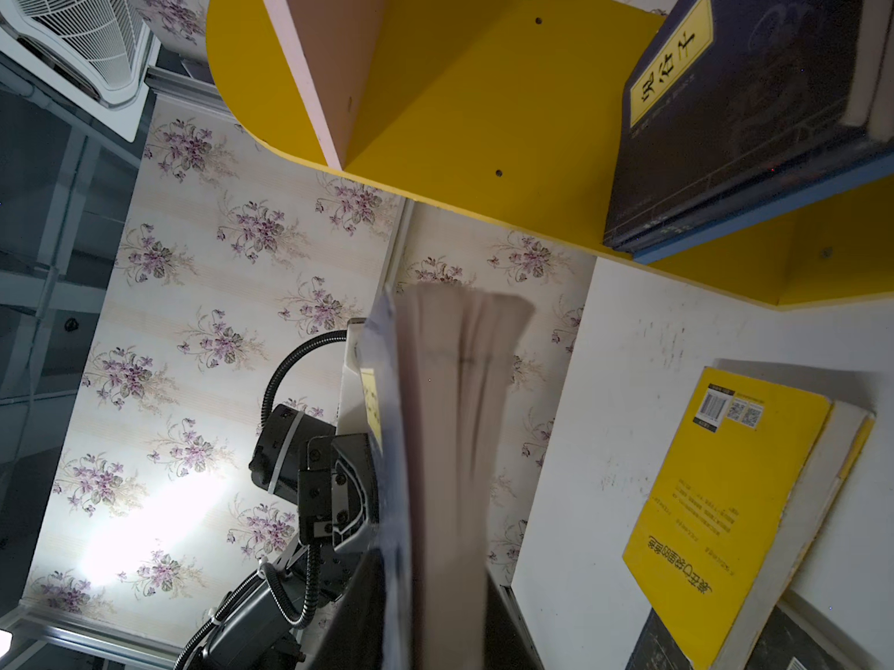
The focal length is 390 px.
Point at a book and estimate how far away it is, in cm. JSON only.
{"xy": [767, 441], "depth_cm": 29.8}
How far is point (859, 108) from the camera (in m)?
0.14
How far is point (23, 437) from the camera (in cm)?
233.6
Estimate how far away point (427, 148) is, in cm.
32.8
